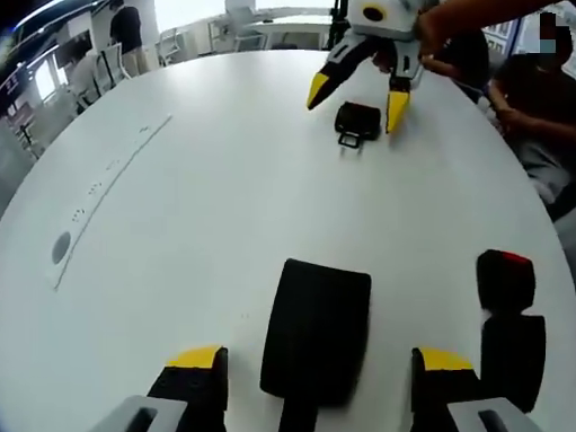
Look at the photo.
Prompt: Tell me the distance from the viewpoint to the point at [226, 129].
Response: Depth: 286 mm.

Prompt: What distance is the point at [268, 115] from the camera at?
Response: Its depth is about 302 mm.

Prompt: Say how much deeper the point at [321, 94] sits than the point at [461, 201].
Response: Roughly 61 mm.

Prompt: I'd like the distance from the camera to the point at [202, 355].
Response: About 92 mm from the camera.

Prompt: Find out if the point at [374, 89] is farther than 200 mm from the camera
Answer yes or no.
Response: yes

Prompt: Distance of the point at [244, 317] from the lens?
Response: That's 143 mm.

